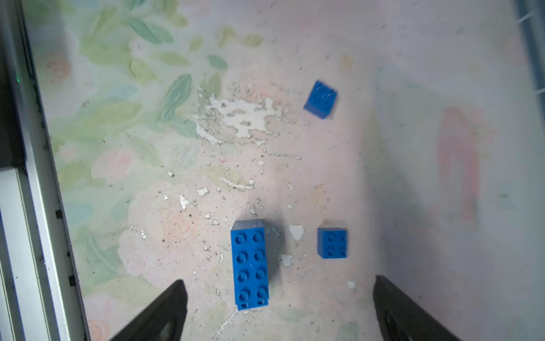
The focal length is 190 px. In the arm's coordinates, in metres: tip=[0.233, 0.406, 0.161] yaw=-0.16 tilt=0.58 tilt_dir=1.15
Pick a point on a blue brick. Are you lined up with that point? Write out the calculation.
Blue brick: pixel (250, 276)
Spot straight below the gripper: (260, 242)
Error right in the picture ~ -0.010 m
Error up in the picture ~ -0.029 m
Picture right, in the arm's axes = (cos(yaw), sin(yaw)) = (cos(-0.16), sin(-0.16)) = (0.987, -0.159)
Picture up, in the arm's axes = (-sin(yaw), cos(yaw)) = (0.159, 0.987)
Move = error right * picture right + error up * picture up = -0.010 * (0.987, -0.159) + (-0.029) * (0.159, 0.987) = (-0.014, -0.027) m
Goal = tip + move = (0.233, 0.406) + (-0.014, -0.027) = (0.219, 0.379) m
Length of the move = sqrt((-0.014)**2 + (-0.027)**2) = 0.030 m
Lined up (within 0.02 m)? 0.030 >= 0.02, so no
